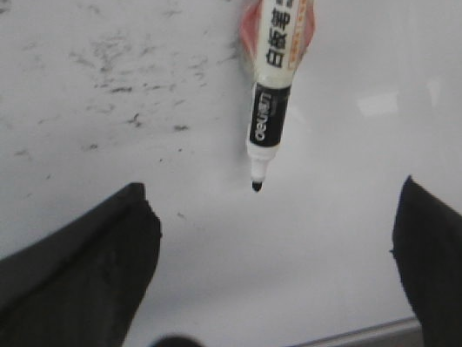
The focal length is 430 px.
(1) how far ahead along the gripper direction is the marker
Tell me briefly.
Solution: Estimated 53 mm.
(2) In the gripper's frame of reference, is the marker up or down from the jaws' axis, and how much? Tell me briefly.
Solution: Should be 50 mm up.
